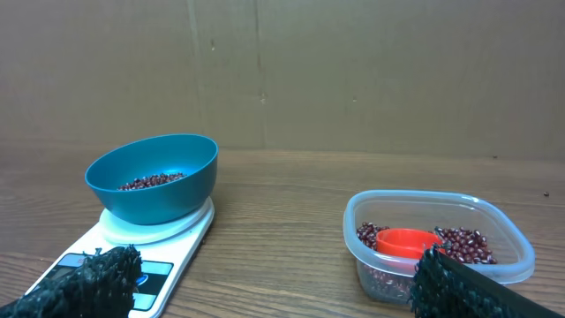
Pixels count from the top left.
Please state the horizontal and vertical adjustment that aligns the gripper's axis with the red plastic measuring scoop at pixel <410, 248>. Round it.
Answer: The gripper should go 0.13 metres to the right and 0.13 metres down.
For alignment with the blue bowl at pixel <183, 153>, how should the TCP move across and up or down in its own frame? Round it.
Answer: In the gripper frame, pointing the fingers straight at the blue bowl at pixel <183, 153> calls for a shift of 0.16 metres to the left and 0.11 metres down.
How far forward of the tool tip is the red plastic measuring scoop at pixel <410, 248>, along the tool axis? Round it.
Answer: Still 0.15 metres.
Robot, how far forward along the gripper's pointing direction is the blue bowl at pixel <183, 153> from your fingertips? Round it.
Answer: About 0.35 metres along the axis.
